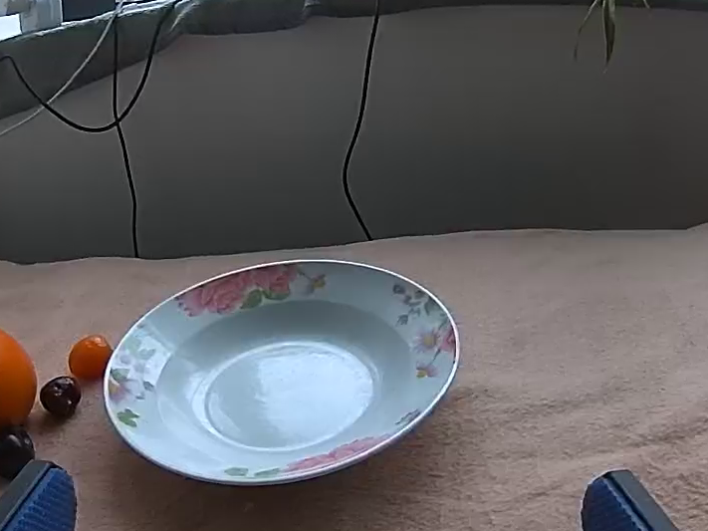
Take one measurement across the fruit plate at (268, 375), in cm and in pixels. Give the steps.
True span ≈ 17.0 cm
Edges: (107, 397), (457, 347)
Span in pixels = √((457 - 107)² + (397 - 347)²) = 354 px
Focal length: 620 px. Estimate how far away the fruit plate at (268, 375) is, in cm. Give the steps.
Distance = focal length × true span / span in pixels = 620 × 17.0 / 354 = 29.8 cm
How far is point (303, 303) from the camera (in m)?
0.362
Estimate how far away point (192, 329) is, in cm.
34.6
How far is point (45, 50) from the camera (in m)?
0.533
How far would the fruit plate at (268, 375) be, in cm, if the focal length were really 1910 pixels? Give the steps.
Distance = focal length × true span / span in pixels = 1910 × 17.0 / 354 = 91.7 cm
